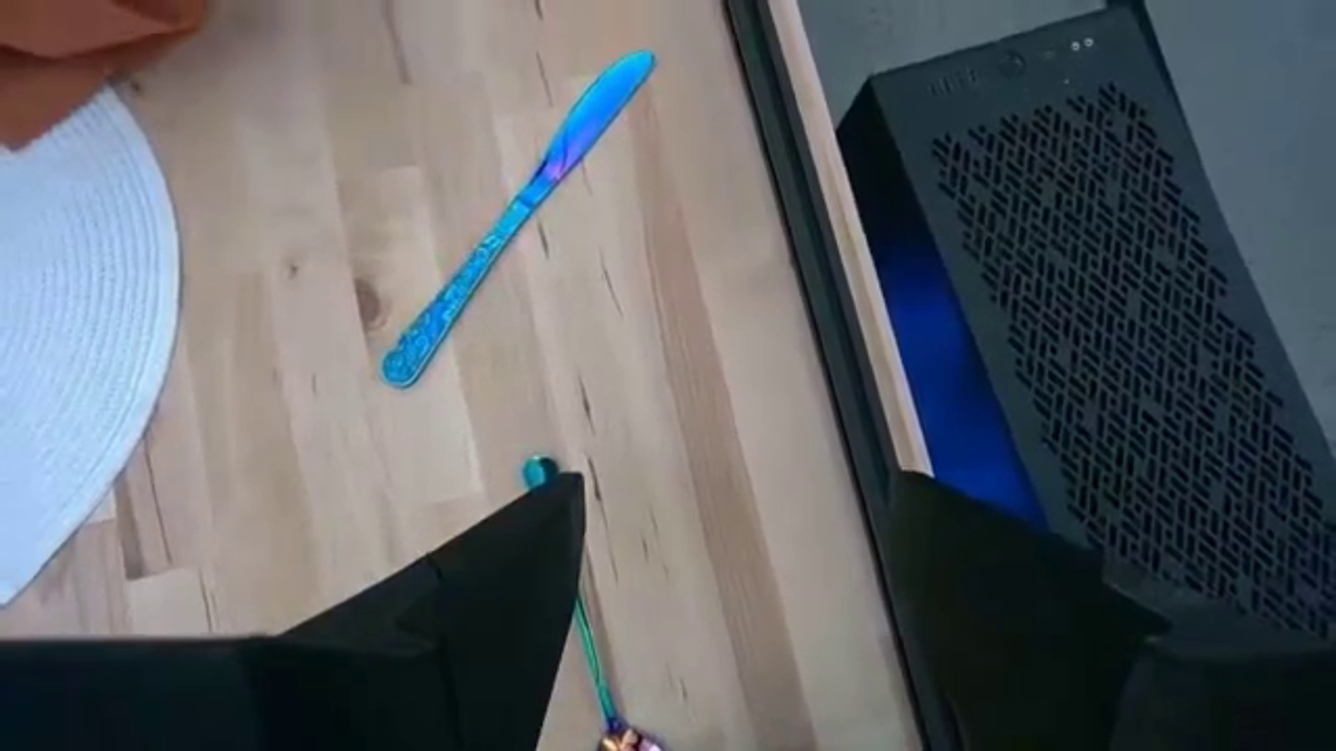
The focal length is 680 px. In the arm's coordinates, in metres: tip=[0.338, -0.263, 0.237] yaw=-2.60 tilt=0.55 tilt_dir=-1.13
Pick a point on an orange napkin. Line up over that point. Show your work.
Orange napkin: at (72, 40)
Going straight down, the gripper lands at: (665, 503)
Gap right in the picture: about -0.304 m
Gap up in the picture: about 0.226 m
Picture right, in the arm's axes = (cos(yaw), sin(yaw)) = (cos(-2.60), sin(-2.60)) = (-0.857, -0.516)
Picture up, in the arm's axes = (-sin(yaw), cos(yaw)) = (0.516, -0.857)
Move = gap right * picture right + gap up * picture up = -0.304 * (-0.857, -0.516) + 0.226 * (0.516, -0.857) = (0.377, -0.037) m
Goal = tip + move = (0.338, -0.263) + (0.377, -0.037) = (0.715, -0.300) m
Length of the move = sqrt(0.377^2 + (-0.037)^2) = 0.379 m
Lined up to begin with (within 0.02 m)? 0.379 >= 0.02, so no
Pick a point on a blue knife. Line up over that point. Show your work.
Blue knife: at (614, 86)
Going straight down, the gripper lands at: (665, 503)
Gap right in the picture: about -0.030 m
Gap up in the picture: about 0.225 m
Picture right, in the arm's axes = (cos(yaw), sin(yaw)) = (cos(-2.60), sin(-2.60)) = (-0.857, -0.516)
Picture up, in the arm's axes = (-sin(yaw), cos(yaw)) = (0.516, -0.857)
Move = gap right * picture right + gap up * picture up = -0.030 * (-0.857, -0.516) + 0.225 * (0.516, -0.857) = (0.142, -0.177) m
Goal = tip + move = (0.338, -0.263) + (0.142, -0.177) = (0.480, -0.440) m
Length of the move = sqrt(0.142^2 + (-0.177)^2) = 0.227 m
Lined up to begin with (within 0.02 m)? 0.227 >= 0.02, so no
